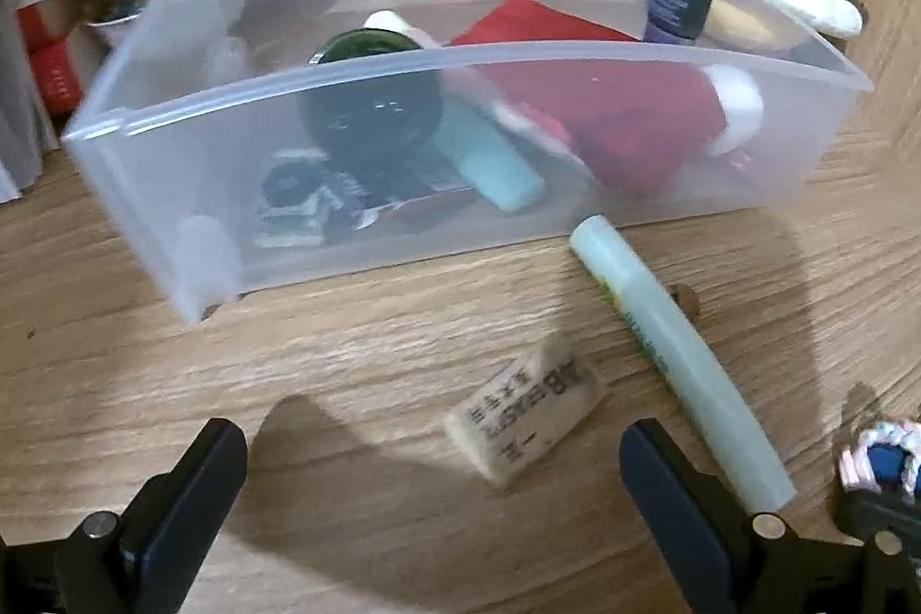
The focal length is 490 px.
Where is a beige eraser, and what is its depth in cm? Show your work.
Position in the image: (531, 405)
Opposite edges: (496, 374), (555, 444)
Size in pixels = √((555 − 496)² + (444 − 374)²) = 92 px
True size ≈ 2.3 cm
Depth = focal length × true size / size in pixels = 490 × 2.3 / 92 = 12.2 cm
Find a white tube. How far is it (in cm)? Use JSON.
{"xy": [684, 359], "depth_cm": 12.1}
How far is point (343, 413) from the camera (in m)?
0.128
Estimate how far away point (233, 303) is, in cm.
14.8
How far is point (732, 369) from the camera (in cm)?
13.3
